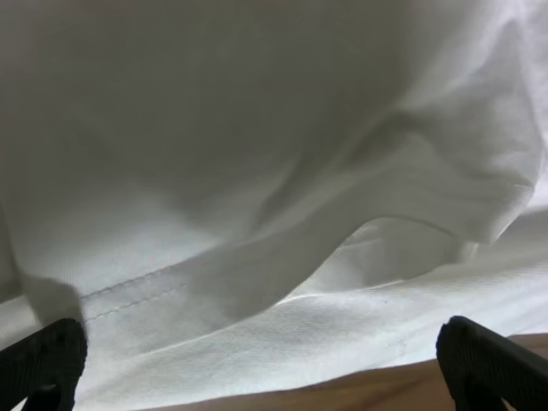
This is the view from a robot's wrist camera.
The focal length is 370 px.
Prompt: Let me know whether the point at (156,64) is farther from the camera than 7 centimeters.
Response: yes

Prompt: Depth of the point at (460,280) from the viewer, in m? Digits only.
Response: 0.140

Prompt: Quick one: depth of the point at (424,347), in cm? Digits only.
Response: 14.4

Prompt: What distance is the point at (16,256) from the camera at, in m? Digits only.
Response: 0.084

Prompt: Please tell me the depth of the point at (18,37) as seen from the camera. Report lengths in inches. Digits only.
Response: 2.9

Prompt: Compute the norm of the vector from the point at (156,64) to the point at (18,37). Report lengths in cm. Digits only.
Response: 2.8

